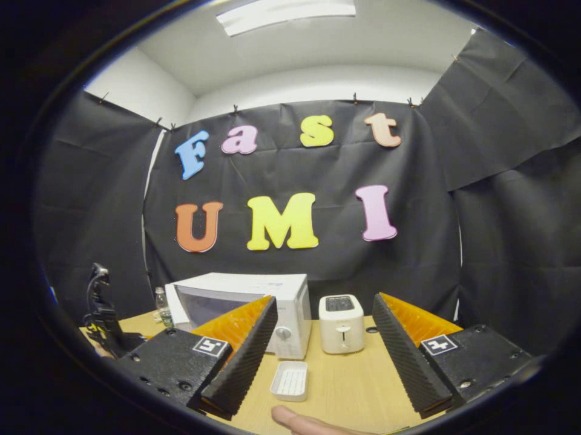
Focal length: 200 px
Where along the depth axis is the spot at (232, 87), counting from the camera? [mm] Digits only. 1604
Where along the depth axis is the spot at (326, 302), counting from the camera? [mm] Digits only. 584
Where along the depth axis is the spot at (163, 154), counting from the camera? [mm] Digits only. 1138
Where along the depth axis is the spot at (173, 175), counting from the camera? [mm] Digits only. 1119
Where along the depth axis is the spot at (215, 211), counting from the camera? [mm] Digits only. 1031
Where along the depth axis is the spot at (354, 179), counting from the camera? [mm] Digits only. 928
Depth reading at the spot at (388, 169)? [mm] Digits only. 882
